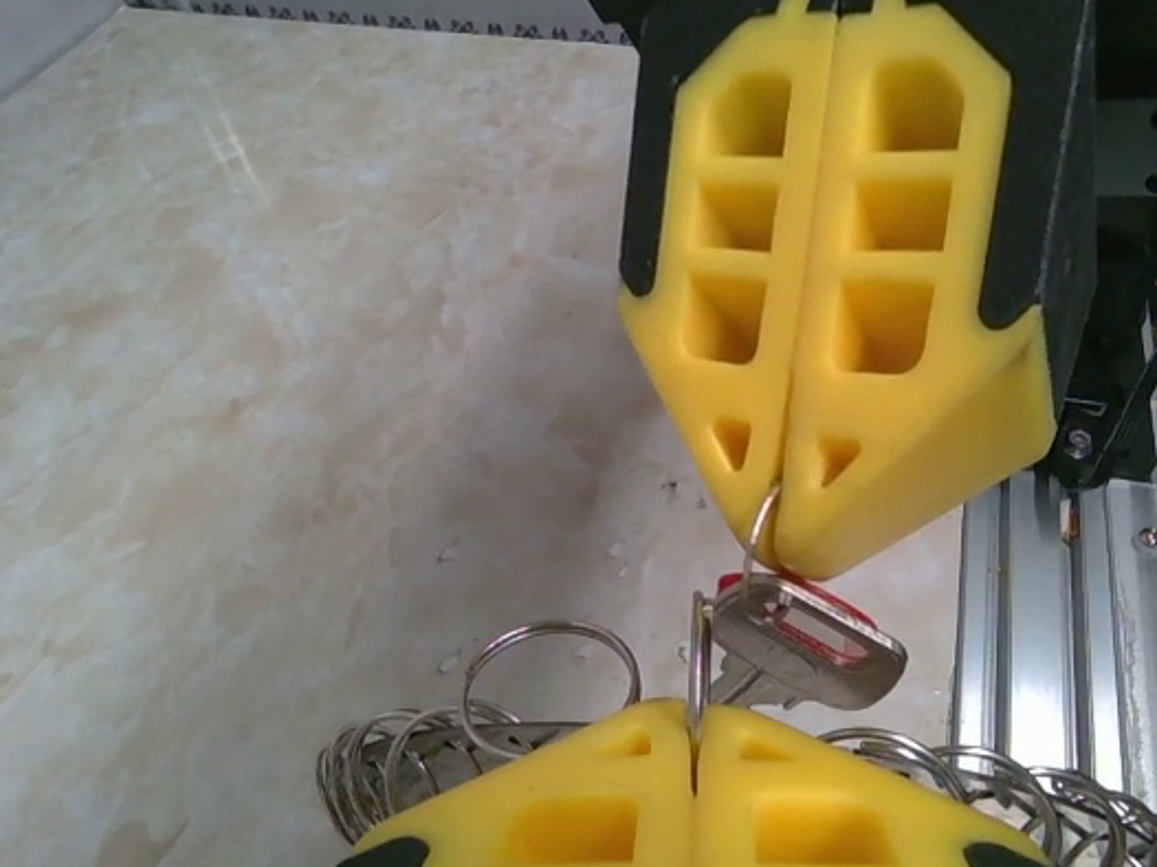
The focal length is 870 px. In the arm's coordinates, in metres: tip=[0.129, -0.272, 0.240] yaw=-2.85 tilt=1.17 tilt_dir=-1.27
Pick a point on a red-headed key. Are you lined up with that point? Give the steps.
Red-headed key: pixel (806, 648)
Going straight down, the gripper lands: below the image
Gap right in the image: about 0.014 m
Gap up in the image: about 0.015 m
Image right, in the arm's axes = (cos(yaw), sin(yaw)) = (cos(-2.85), sin(-2.85)) = (-0.958, -0.287)
Image up, in the arm's axes = (-sin(yaw), cos(yaw)) = (0.287, -0.958)
Move = gap right * image right + gap up * image up = 0.014 * (-0.958, -0.287) + 0.015 * (0.287, -0.958) = (-0.009, -0.018) m
Target = tip + move = (0.129, -0.272) + (-0.009, -0.018) = (0.120, -0.290) m
Distance to move = sqrt((-0.009)^2 + (-0.018)^2) = 0.02012 m
Lined up (within 0.02 m)? 0.02012 >= 0.02, so no
